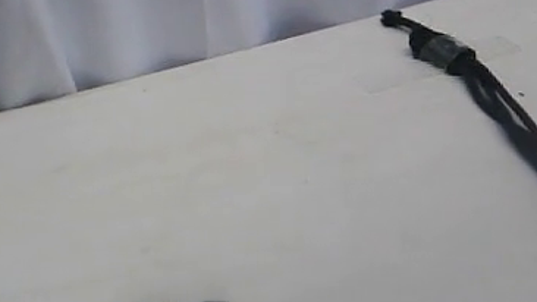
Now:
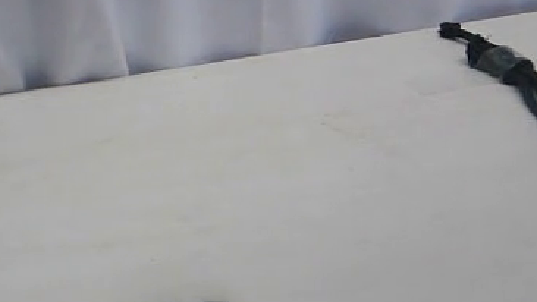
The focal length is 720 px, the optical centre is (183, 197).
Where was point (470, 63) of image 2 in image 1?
[413, 54]
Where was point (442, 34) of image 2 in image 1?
[384, 23]
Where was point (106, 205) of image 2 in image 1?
[67, 244]
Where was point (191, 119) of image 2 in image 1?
[144, 137]
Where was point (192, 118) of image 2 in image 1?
[145, 136]
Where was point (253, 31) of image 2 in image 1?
[197, 36]
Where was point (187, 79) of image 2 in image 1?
[135, 92]
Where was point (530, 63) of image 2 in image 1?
[472, 53]
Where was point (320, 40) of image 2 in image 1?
[265, 38]
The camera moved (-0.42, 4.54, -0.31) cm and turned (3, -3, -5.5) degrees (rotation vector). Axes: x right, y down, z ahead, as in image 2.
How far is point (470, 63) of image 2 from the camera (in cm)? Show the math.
Match in image 1: (413, 54)
Lens distortion: small
With the camera's turn undone = (413, 54) rotated by (-3, 3, 5.5) degrees = (464, 115)
Shift in y = 115 − 63 = 52 px
Pixels from centre = 115 − 197 = -82 px
Depth = (focal length × move down − pixels from centre × move ahead) ÷ shift = (720 × 4.54 − (-82) × (-0.31)) ÷ 52 = (3268.8 − 25.42) ÷ 52 = 3243.38 ÷ 52 = 62.4 cm
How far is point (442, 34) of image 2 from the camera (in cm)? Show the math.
Match in image 1: (384, 23)
Lens distortion: small
With the camera's turn undone = (384, 23) rotated by (-3, 3, 5.5) degrees = (437, 82)
Shift in y = 82 − 34 = 48 px
Pixels from centre = 82 − 197 = -115 px
Depth = (focal length × move down − pixels from centre × move ahead) ÷ shift = (720 × 4.54 − (-115) × (-0.31)) ÷ 48 = (3268.8 − 35.65) ÷ 48 = 3233.15 ÷ 48 = 67.4 cm
